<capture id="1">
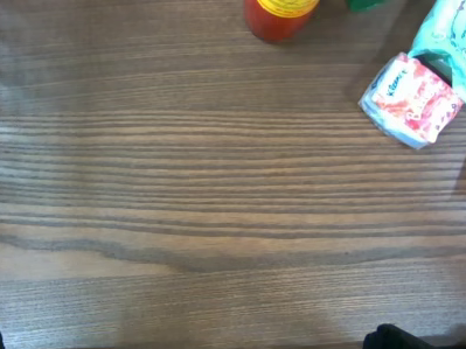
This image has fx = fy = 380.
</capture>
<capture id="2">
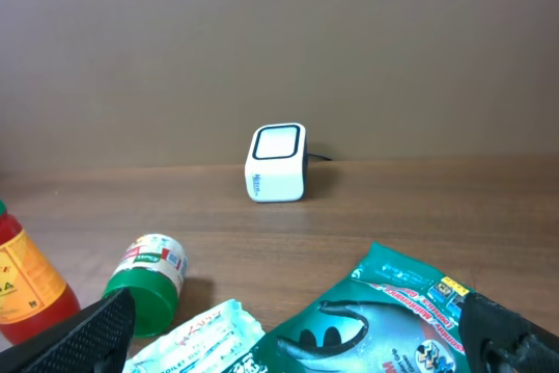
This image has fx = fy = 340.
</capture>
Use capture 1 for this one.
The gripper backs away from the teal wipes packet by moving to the left.
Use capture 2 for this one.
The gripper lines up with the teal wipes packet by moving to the right.
